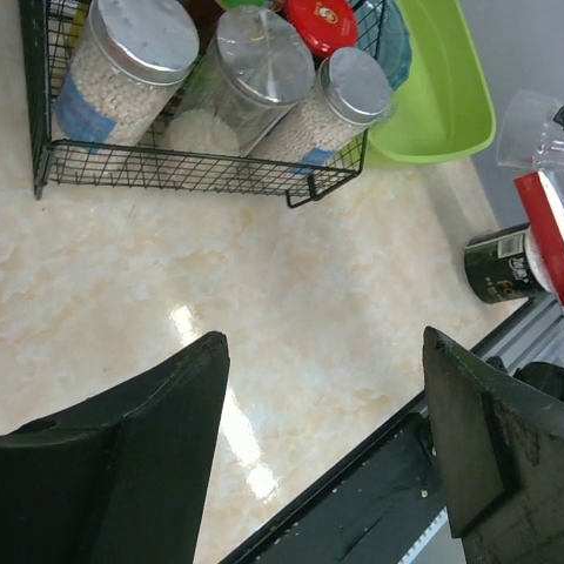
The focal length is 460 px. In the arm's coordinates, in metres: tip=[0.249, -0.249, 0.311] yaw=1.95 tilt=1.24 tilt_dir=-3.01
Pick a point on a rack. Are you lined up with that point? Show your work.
Rack: at (62, 161)
Spot straight below the gripper: (128, 388)
Gap right in the picture ~ -0.077 m
Gap up in the picture ~ 0.160 m
Picture right, in the arm's axes = (cos(yaw), sin(yaw)) = (cos(1.95), sin(1.95)) = (-0.370, 0.929)
Picture up, in the arm's axes = (-sin(yaw), cos(yaw)) = (-0.929, -0.370)
Move = gap right * picture right + gap up * picture up = -0.077 * (-0.370, 0.929) + 0.160 * (-0.929, -0.370) = (-0.120, -0.131) m
Target = tip + move = (0.249, -0.249) + (-0.120, -0.131) = (0.129, -0.380) m
Distance to move = sqrt((-0.120)**2 + (-0.131)**2) = 0.178 m
Lined up (within 0.02 m)? 0.178 >= 0.02, so no
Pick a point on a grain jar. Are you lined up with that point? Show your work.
Grain jar: at (135, 52)
Spot straight below the gripper: (128, 388)
Gap right in the picture ~ -0.056 m
Gap up in the picture ~ 0.163 m
Picture right, in the arm's axes = (cos(yaw), sin(yaw)) = (cos(1.95), sin(1.95)) = (-0.370, 0.929)
Picture up, in the arm's axes = (-sin(yaw), cos(yaw)) = (-0.929, -0.370)
Move = gap right * picture right + gap up * picture up = -0.056 * (-0.370, 0.929) + 0.163 * (-0.929, -0.370) = (-0.131, -0.112) m
Target = tip + move = (0.249, -0.249) + (-0.131, -0.112) = (0.118, -0.361) m
Distance to move = sqrt((-0.131)**2 + (-0.112)**2) = 0.172 m
Lined up (within 0.02 m)? 0.172 >= 0.02, so no
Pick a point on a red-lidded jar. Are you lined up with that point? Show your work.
Red-lidded jar: at (323, 22)
Spot straight below the gripper: (128, 388)
Gap right in the picture ~ 0.076 m
Gap up in the picture ~ 0.271 m
Picture right, in the arm's axes = (cos(yaw), sin(yaw)) = (cos(1.95), sin(1.95)) = (-0.370, 0.929)
Picture up, in the arm's axes = (-sin(yaw), cos(yaw)) = (-0.929, -0.370)
Move = gap right * picture right + gap up * picture up = 0.076 * (-0.370, 0.929) + 0.271 * (-0.929, -0.370) = (-0.280, -0.030) m
Target = tip + move = (0.249, -0.249) + (-0.280, -0.030) = (-0.031, -0.279) m
Distance to move = sqrt((-0.280)**2 + (-0.030)**2) = 0.282 m
Lined up (within 0.02 m)? 0.282 >= 0.02, so no
